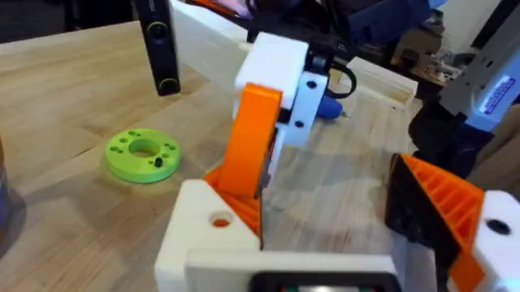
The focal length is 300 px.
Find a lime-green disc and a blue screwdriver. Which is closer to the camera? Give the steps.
Lime-green disc: at (143, 154), depth: about 39.0 cm
Blue screwdriver: at (330, 105), depth: about 58.3 cm
Comparison: 39.0 < 58.3
Closer to the camera: lime-green disc
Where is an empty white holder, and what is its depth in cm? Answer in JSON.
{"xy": [370, 84], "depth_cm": 78.2}
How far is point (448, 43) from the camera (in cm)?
196.1
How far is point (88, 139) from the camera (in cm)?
39.2
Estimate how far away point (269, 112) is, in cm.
12.6
